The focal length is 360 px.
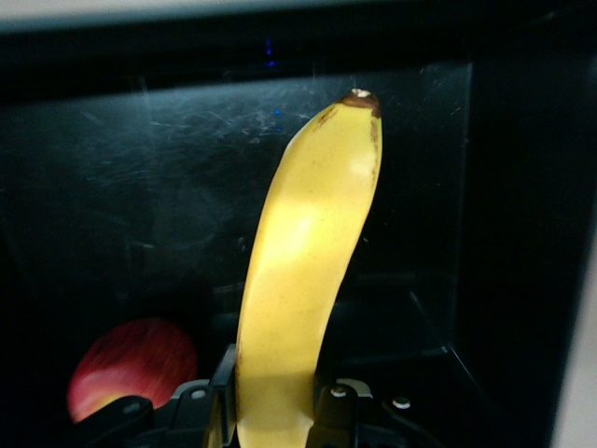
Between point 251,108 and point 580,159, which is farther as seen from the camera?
point 251,108

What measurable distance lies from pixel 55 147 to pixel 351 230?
20.0 cm

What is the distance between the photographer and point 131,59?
17.4 cm

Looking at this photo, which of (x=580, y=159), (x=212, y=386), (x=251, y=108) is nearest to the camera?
(x=212, y=386)

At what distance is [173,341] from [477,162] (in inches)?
8.68

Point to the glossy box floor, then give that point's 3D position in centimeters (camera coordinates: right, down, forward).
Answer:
[140,187], at (-10.1, -2.6, 22.6)

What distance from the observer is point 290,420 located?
0.125 metres

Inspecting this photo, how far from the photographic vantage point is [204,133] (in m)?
0.216

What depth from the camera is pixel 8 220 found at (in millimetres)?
229

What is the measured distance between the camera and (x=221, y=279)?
25.2 cm

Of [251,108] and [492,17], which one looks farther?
[251,108]

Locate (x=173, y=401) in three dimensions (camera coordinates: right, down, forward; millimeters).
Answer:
(-42, 57, 118)

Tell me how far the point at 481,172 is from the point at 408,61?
7.9 centimetres

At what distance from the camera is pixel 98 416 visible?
104mm

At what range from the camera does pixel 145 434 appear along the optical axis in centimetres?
10.5

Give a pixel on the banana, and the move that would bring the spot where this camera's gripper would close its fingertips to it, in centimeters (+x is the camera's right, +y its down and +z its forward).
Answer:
[309, 260], offset (1.3, -5.2, -5.5)

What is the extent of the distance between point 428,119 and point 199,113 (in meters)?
0.138

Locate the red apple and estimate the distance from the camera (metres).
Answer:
[131, 369], 0.208 metres

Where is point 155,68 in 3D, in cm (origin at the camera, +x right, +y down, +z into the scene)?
(-8.0, -8.7, 19.5)

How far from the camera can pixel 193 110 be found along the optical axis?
21.1cm
